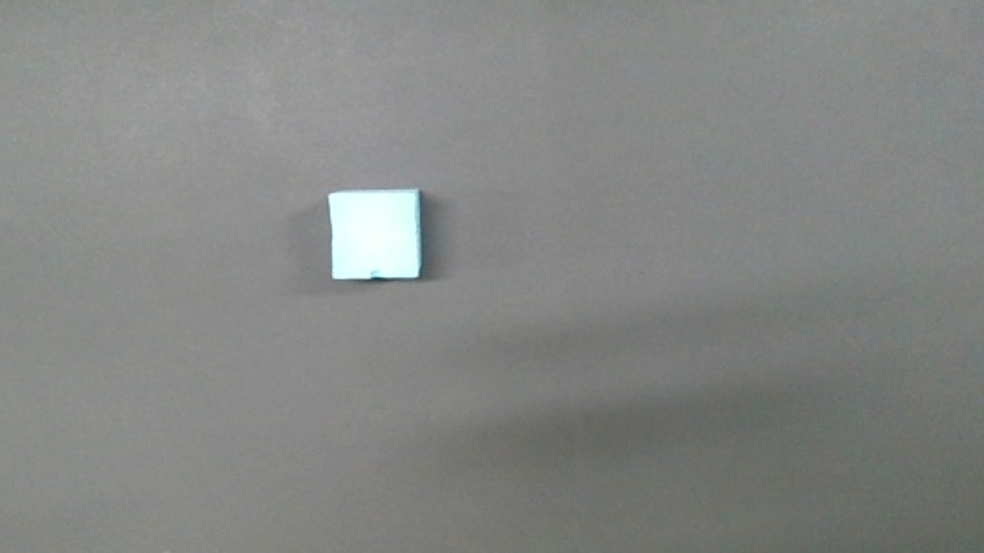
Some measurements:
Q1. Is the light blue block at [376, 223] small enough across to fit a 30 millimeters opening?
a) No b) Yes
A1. a

